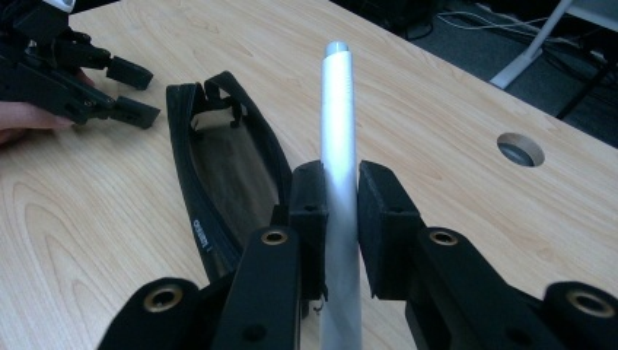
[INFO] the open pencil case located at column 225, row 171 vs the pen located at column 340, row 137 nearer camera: the pen
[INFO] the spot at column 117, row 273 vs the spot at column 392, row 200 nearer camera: the spot at column 392, row 200
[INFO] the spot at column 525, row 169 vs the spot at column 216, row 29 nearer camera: the spot at column 525, row 169
